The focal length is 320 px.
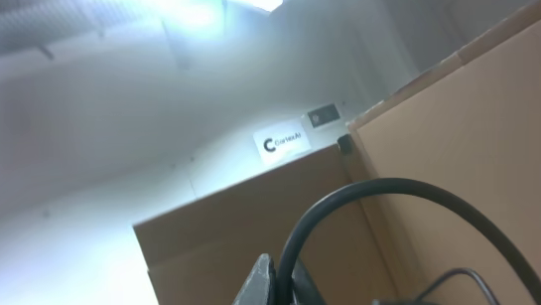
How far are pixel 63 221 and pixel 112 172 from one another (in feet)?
1.47

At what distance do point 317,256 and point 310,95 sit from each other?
187.2cm

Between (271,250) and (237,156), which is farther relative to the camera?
(237,156)

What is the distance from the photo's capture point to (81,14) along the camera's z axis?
189.5 cm

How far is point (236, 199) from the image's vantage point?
1039mm

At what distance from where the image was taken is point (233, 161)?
2490 mm

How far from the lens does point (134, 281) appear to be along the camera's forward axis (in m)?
2.21

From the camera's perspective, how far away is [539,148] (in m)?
0.57

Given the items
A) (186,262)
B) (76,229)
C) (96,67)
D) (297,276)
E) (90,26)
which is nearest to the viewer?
(297,276)

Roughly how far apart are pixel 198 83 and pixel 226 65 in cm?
27.8

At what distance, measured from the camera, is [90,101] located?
94.13 inches

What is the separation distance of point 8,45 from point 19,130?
629 mm

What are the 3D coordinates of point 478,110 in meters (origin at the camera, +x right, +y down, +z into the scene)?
(0.441, -0.088, 0.659)

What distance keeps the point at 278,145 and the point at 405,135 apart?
1757 millimetres

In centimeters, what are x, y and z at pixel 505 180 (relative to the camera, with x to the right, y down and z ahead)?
(49.1, 5.8, 64.8)

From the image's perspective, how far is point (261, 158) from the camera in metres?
2.57

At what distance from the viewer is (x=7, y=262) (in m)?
2.14

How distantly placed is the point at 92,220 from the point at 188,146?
820 mm

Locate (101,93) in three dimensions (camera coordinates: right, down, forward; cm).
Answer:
(-124.6, -43.4, 241.1)

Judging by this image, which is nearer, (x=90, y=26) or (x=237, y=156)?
(x=90, y=26)

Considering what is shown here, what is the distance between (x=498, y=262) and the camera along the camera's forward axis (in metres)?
0.73

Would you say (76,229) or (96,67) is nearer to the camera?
(76,229)

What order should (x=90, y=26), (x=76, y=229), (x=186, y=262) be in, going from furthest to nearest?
(x=76, y=229) > (x=90, y=26) > (x=186, y=262)
